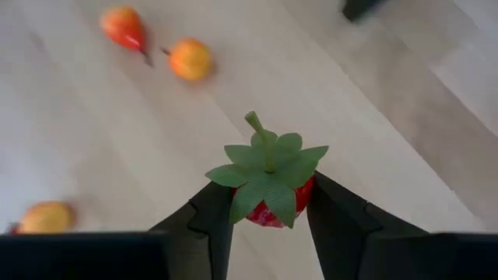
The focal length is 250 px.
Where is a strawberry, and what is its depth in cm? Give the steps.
Position in the image: (268, 174)
Edge pixels: (232, 162), (308, 198)
Apparent size = sqrt((308 - 232)^2 + (198 - 162)^2) = 84 px
Actual size: about 3.1 cm
Depth = focal length * actual size / apparent size = 250 * 3.1 / 84 = 9.2 cm
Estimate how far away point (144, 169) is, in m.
0.212
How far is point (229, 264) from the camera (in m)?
0.196
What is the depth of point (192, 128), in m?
0.210
